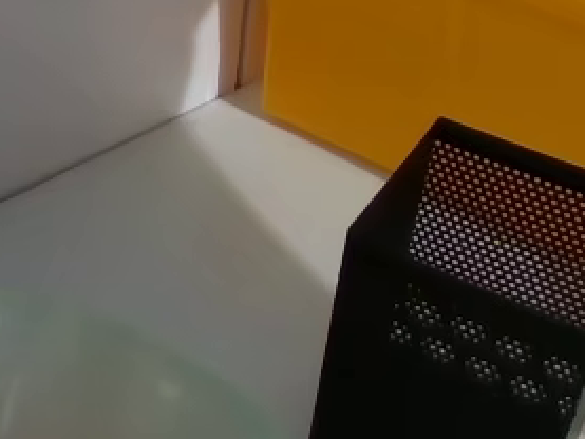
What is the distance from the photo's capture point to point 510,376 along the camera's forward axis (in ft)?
1.20

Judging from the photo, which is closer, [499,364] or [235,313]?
[499,364]

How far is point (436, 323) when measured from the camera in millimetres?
368

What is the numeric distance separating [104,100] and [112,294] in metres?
0.10

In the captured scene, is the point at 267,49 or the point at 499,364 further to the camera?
the point at 267,49

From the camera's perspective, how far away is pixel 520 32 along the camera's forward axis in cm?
49.0

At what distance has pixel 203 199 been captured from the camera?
547 mm

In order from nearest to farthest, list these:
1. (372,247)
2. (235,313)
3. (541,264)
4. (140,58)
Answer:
(372,247) → (541,264) → (235,313) → (140,58)

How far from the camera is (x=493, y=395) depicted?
0.37 metres

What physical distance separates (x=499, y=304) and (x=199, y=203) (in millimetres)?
212

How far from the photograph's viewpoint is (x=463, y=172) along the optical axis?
0.42 meters

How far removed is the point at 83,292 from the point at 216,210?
0.258 ft

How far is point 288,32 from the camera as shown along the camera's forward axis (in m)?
0.56

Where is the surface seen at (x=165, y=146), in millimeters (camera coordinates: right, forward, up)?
(-56, 574, 33)

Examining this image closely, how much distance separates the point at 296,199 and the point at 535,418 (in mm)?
206

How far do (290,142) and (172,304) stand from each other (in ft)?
0.41

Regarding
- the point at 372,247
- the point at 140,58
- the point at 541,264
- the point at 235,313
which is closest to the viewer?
the point at 372,247

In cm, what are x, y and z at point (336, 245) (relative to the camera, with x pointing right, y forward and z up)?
(1.8, 53.3, -1.1)

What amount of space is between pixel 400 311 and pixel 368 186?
0.656 ft

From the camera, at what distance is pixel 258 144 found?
0.58m

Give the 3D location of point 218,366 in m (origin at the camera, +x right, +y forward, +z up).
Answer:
(-0.027, 0.470, -0.053)

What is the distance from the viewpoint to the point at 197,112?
1.961 feet
